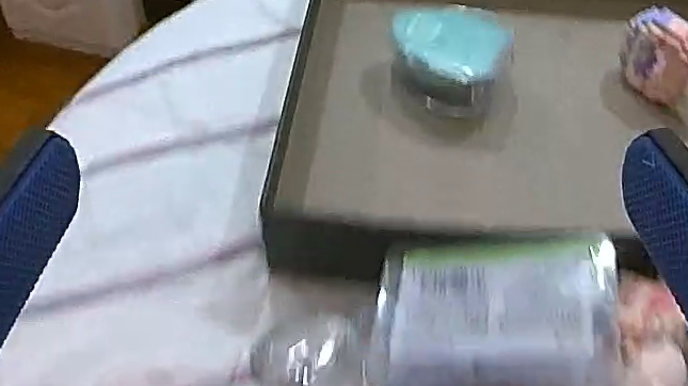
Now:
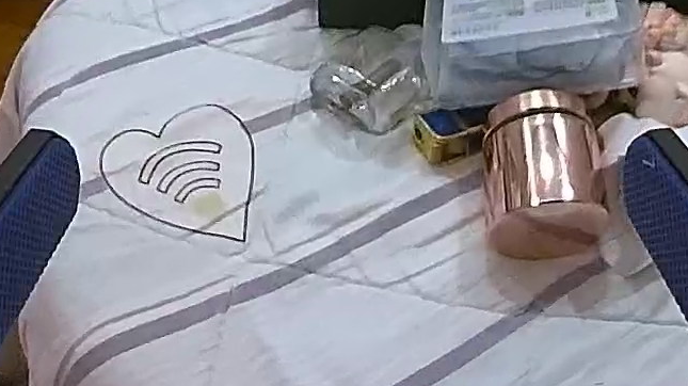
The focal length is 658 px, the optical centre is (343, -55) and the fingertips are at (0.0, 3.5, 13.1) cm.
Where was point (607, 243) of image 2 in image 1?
out of view
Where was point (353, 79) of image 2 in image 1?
[294, 362]
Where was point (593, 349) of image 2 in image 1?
out of view
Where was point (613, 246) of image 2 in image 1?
out of view
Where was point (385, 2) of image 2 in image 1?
[341, 260]
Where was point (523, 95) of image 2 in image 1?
out of view
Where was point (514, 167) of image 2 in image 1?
out of view
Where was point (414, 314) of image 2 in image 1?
out of view
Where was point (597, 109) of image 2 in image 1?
out of view
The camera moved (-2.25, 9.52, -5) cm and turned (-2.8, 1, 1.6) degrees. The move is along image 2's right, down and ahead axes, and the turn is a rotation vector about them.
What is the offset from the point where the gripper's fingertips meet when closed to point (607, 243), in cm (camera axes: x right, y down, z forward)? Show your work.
In image 1: out of view, so can't triangulate
Depth by eye ≈ 21.4 cm
Right of the camera ≈ 9.9 cm
Down from the camera ≈ 11.2 cm
Offset = (right, down, depth) - fingertips = (9.9, 11.2, 21.4) - (0.0, 3.5, 13.1) = (9.9, 7.7, 8.3) cm
Between the fingers? no
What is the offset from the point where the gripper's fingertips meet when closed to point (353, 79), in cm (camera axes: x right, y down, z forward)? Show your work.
In image 1: (294, 362)
Lens distortion: too large to triangulate
Depth by eye ≈ 28.3 cm
Right of the camera = (x - centre x) × depth / focal length = (353 - 343) × 28.3 / 658 = 0.4 cm
Down from the camera = (y - centre y) × depth / focal length = (79 - (-55)) × 28.3 / 658 = 5.8 cm
Offset = (right, down, depth) - fingertips = (0.4, 5.8, 28.3) - (0.0, 3.5, 13.1) = (0.4, 2.3, 15.2) cm
Between the fingers? no
